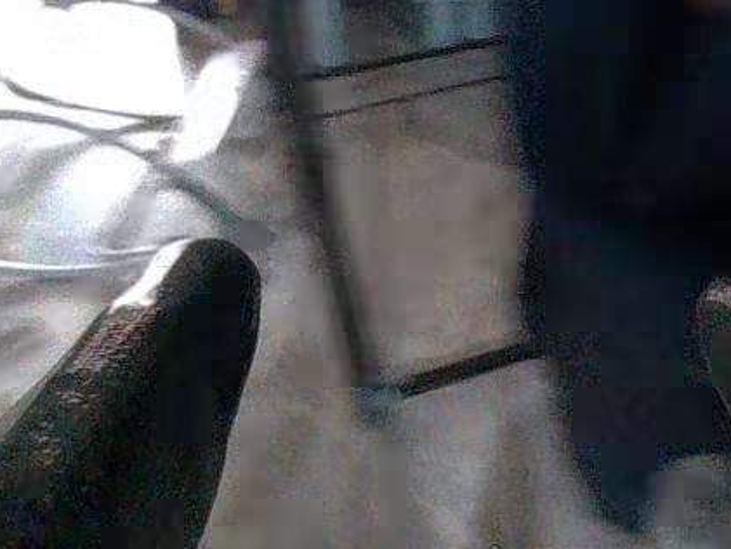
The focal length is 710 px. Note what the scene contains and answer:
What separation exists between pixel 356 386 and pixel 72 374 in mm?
771

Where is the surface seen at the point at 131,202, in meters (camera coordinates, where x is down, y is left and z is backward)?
(-0.120, 0.382, -1.204)

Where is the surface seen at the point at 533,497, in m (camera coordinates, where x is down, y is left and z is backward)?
(0.255, -0.194, -0.799)

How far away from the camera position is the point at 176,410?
7.5 centimetres

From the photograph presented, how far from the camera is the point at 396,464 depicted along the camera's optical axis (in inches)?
33.15

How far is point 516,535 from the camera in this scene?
773 mm

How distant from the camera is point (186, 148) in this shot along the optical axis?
100.0 centimetres

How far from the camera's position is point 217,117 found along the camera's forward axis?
104.1 centimetres

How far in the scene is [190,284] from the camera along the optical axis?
85 mm

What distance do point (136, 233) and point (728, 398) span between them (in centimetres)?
113.6

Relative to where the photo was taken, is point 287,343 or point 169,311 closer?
point 169,311

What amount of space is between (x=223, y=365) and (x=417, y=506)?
76.6 cm

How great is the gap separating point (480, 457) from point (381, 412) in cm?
12.9

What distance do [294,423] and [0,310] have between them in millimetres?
484

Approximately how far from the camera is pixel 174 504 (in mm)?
75

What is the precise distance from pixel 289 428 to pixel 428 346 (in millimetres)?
207

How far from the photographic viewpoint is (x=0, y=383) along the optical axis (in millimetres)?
980

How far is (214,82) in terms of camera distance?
43.95 inches

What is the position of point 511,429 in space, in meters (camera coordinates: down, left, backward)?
(0.190, -0.180, -0.857)
